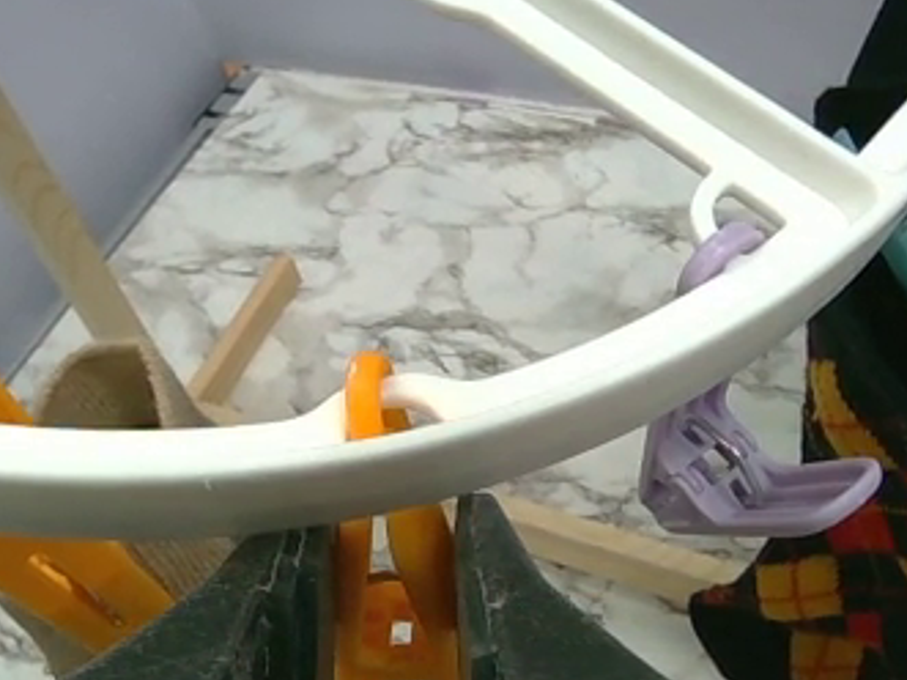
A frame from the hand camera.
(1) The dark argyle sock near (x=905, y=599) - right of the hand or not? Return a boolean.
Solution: true
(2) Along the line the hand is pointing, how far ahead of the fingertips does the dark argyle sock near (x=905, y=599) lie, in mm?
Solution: about 72 mm
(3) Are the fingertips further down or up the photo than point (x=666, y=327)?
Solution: down
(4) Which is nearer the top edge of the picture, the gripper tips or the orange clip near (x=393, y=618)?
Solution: the gripper tips
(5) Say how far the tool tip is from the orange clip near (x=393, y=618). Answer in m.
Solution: about 0.013 m
